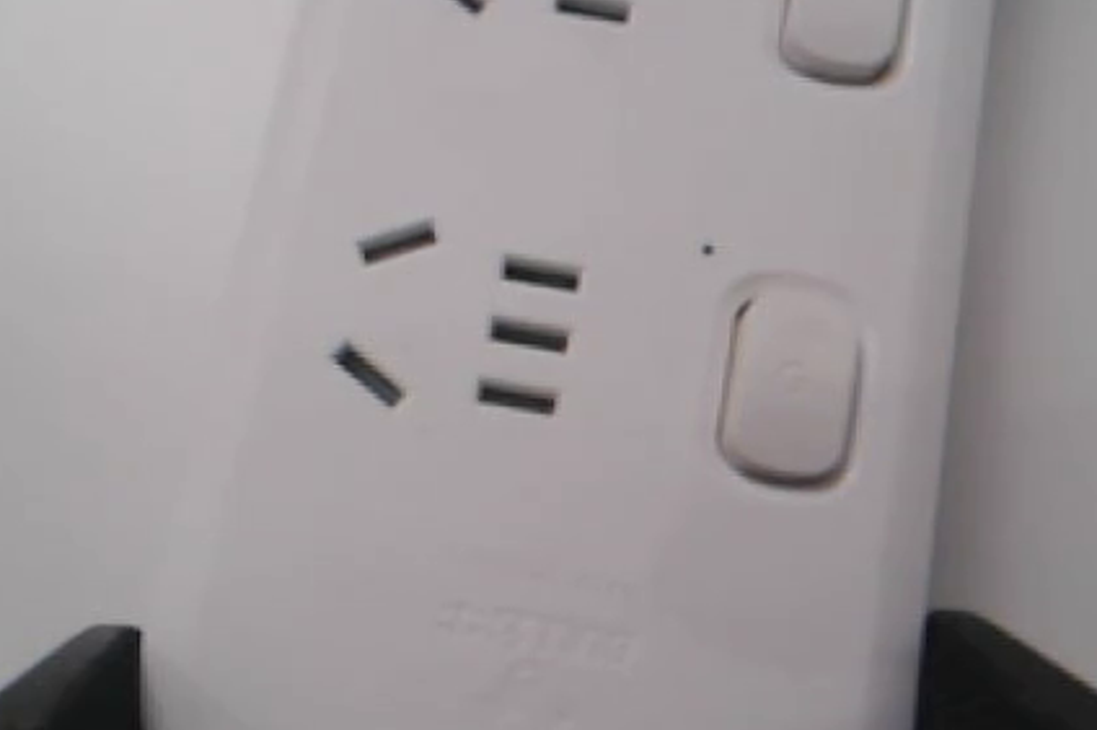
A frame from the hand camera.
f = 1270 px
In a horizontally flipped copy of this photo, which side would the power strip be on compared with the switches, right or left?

right

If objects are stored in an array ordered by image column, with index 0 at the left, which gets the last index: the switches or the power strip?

the switches

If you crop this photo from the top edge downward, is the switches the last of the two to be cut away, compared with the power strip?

no

